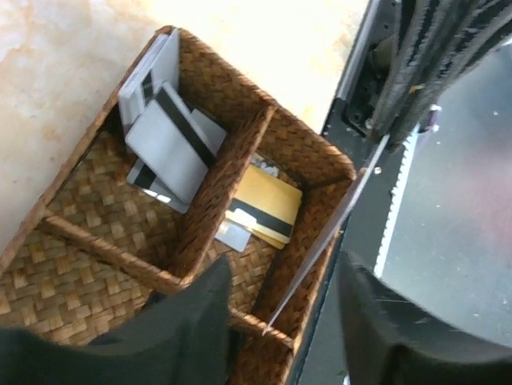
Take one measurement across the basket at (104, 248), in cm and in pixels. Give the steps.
Actual size: about 19.1 cm
Opposite edges: (58, 172), (320, 281)
Size in the image = sqrt((320 - 58)^2 + (281 - 172)^2) = 284 px
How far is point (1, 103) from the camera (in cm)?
27.8
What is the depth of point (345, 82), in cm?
46.4
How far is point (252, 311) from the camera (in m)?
0.364
